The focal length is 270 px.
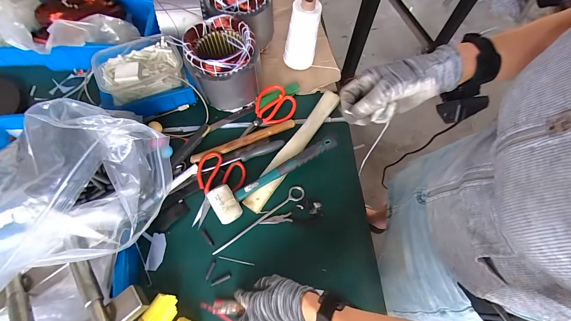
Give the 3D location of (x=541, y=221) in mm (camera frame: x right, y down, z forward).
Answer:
(186, 44, 192)

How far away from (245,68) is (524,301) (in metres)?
0.55

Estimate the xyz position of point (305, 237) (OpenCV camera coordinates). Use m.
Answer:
(0.041, 0.159, 0.544)

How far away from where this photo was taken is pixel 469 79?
0.34 m

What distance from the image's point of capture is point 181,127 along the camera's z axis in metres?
0.62

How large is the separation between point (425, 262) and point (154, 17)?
72.9cm

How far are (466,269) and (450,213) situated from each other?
2.87 inches

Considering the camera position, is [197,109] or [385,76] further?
[197,109]

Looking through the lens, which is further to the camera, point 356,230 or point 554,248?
point 356,230

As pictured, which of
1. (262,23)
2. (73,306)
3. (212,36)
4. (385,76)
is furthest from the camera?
(262,23)

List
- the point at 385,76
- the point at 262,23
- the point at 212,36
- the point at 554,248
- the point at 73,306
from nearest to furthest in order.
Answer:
the point at 554,248, the point at 385,76, the point at 73,306, the point at 212,36, the point at 262,23

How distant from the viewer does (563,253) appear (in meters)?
0.18

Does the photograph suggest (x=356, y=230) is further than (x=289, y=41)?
No

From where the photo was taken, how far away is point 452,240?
0.37 meters

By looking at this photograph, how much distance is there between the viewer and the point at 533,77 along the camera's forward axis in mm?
232

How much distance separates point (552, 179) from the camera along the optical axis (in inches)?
7.57

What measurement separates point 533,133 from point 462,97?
152 millimetres

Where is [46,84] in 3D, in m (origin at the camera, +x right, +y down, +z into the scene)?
(-0.586, -0.187, 0.652)

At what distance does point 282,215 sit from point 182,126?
0.32 meters

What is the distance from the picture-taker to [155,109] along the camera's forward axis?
0.61m

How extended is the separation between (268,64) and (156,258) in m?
0.53

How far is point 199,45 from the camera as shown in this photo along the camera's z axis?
0.56 m

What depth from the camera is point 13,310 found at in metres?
0.38
